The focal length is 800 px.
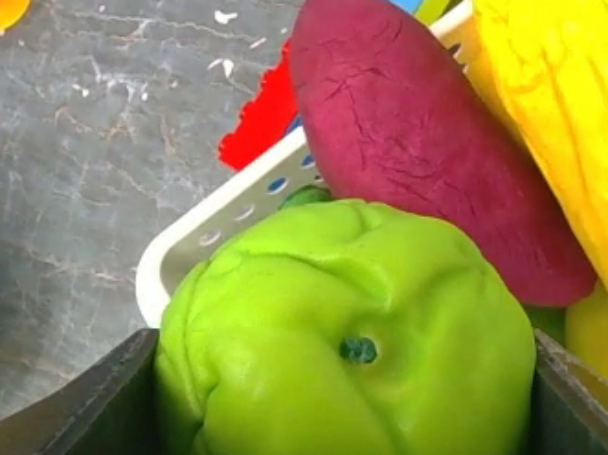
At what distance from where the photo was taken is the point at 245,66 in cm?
36.6

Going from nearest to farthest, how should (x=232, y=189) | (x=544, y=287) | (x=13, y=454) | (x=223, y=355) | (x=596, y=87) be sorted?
(x=13, y=454)
(x=223, y=355)
(x=596, y=87)
(x=544, y=287)
(x=232, y=189)

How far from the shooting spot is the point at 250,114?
0.33m

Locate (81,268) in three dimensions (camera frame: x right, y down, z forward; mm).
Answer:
(-101, 19, 369)

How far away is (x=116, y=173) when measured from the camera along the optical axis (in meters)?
0.37

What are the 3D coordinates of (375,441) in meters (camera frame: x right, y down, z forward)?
(0.010, 0.030, 0.108)

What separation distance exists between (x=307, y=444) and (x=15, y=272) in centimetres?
30.4

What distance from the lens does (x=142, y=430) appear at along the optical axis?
12.1cm

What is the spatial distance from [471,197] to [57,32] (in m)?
0.27

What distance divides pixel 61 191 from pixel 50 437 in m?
0.30

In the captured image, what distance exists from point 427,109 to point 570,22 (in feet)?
0.14

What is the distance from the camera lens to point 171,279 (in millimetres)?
268

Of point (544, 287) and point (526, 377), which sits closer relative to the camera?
point (526, 377)

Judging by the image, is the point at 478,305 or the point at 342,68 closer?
the point at 478,305

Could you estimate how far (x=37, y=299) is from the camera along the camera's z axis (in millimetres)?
372

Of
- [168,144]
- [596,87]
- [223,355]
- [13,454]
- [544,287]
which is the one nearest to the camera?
[13,454]

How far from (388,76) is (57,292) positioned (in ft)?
0.72

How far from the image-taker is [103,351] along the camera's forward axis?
358 mm

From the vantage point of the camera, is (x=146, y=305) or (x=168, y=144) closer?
(x=146, y=305)

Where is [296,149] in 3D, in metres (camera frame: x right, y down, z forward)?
(-0.002, -0.025, 0.260)

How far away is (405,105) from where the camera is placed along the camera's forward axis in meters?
0.21

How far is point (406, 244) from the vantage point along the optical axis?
12.2cm

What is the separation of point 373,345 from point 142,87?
0.954ft
